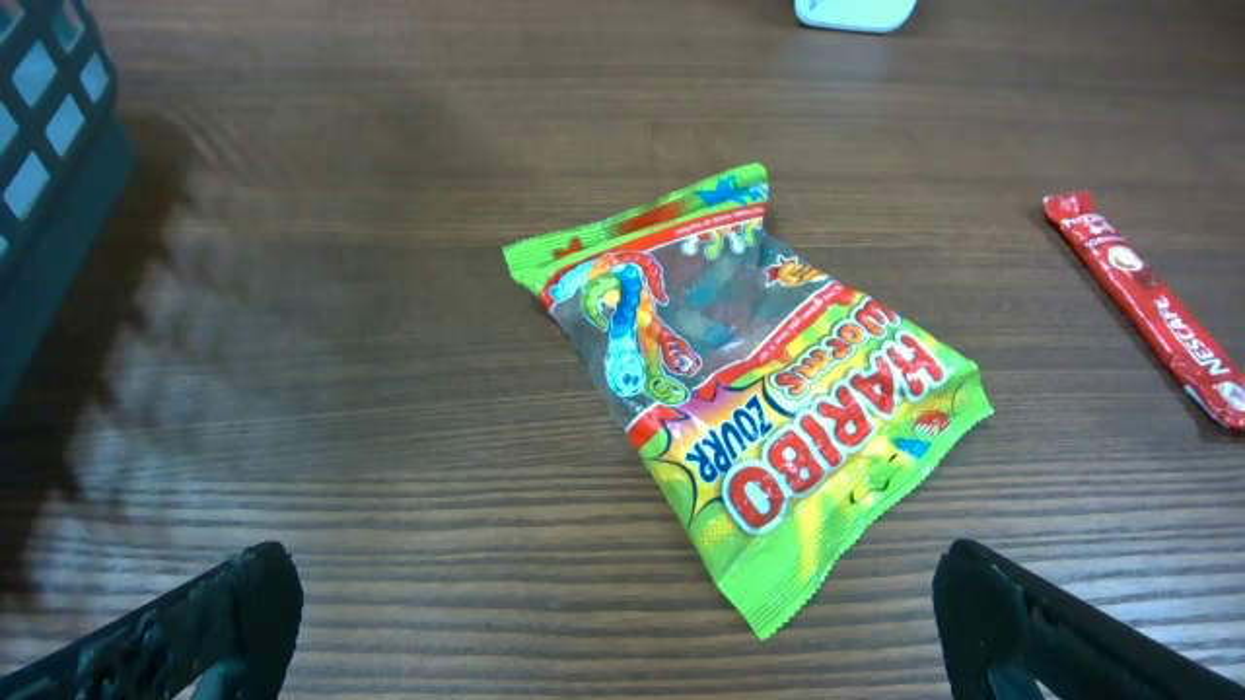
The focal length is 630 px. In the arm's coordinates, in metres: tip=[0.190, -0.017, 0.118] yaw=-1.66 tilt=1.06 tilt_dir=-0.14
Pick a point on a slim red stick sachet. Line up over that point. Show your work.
Slim red stick sachet: at (1191, 352)
Spot straight below the gripper: (580, 685)
Offset right in the picture ≈ 0.291 m
Offset up in the picture ≈ 0.147 m
Picture right, in the arm's axes = (cos(yaw), sin(yaw)) = (cos(-1.66), sin(-1.66)) = (-0.089, -0.996)
Picture up, in the arm's axes = (-sin(yaw), cos(yaw)) = (0.996, -0.089)
Move = offset right * picture right + offset up * picture up = 0.291 * (-0.089, -0.996) + 0.147 * (0.996, -0.089) = (0.121, -0.303) m
Target = tip + move = (0.190, -0.017) + (0.121, -0.303) = (0.311, -0.320) m
Distance to move = sqrt(0.121^2 + (-0.303)^2) = 0.326 m
Lined up before the move (within 0.02 m)? 0.326 >= 0.02, so no
